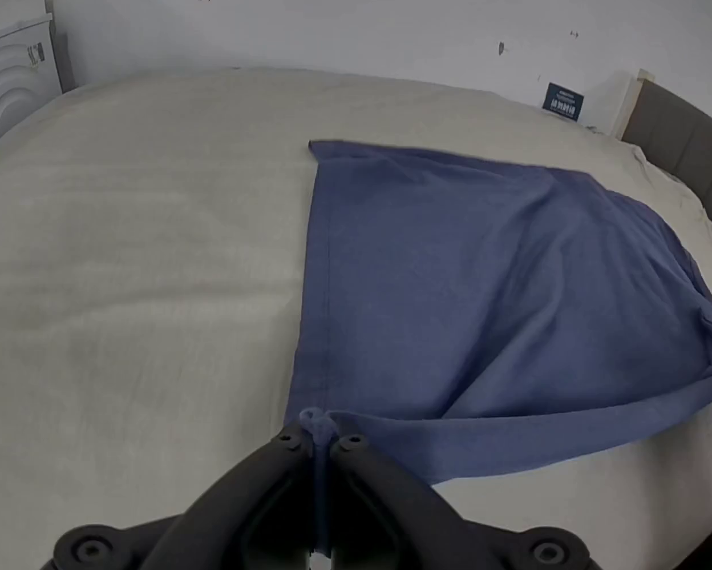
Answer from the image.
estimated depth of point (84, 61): 0.736 metres
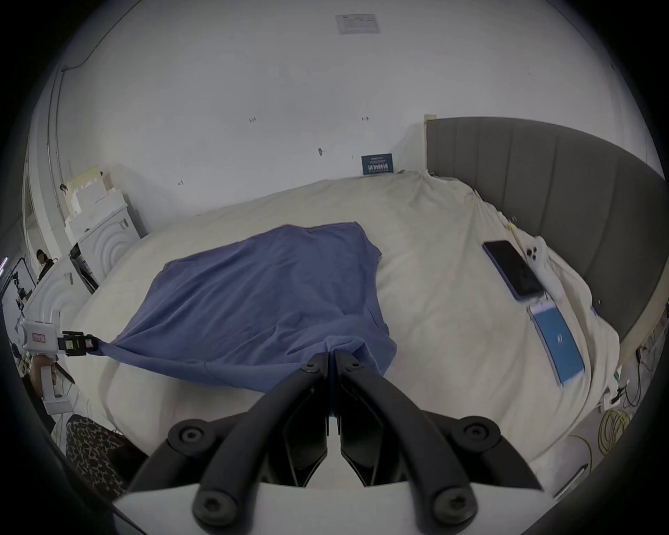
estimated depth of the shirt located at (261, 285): 0.348 metres
